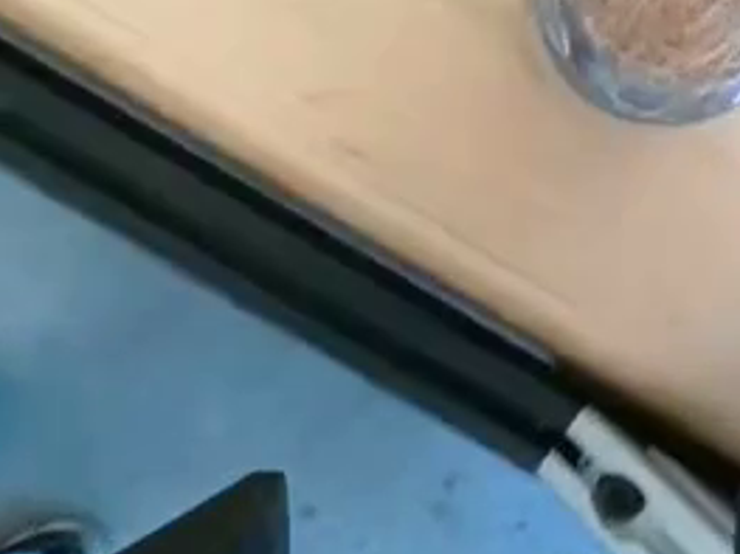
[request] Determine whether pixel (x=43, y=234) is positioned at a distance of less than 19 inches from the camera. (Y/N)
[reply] N
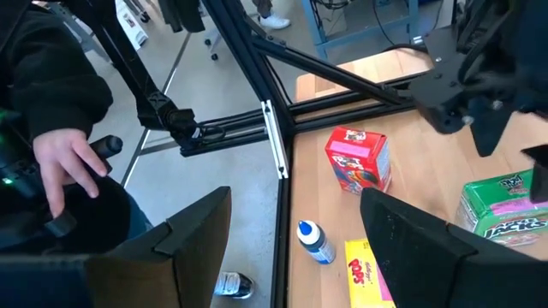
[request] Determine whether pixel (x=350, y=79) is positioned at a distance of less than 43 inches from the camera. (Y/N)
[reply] Y
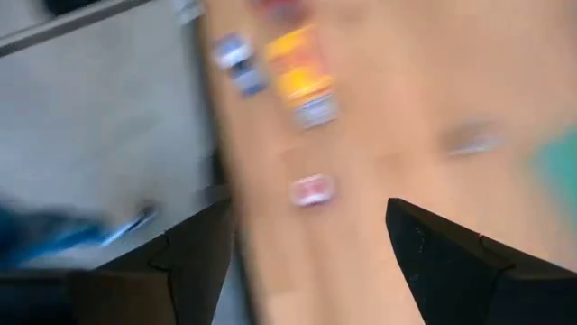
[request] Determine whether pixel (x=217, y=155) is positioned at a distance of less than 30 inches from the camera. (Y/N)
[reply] Y
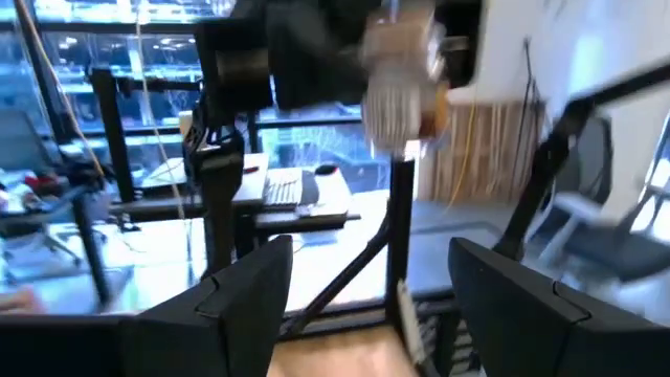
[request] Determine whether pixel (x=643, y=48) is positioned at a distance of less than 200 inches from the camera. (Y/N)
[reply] Y
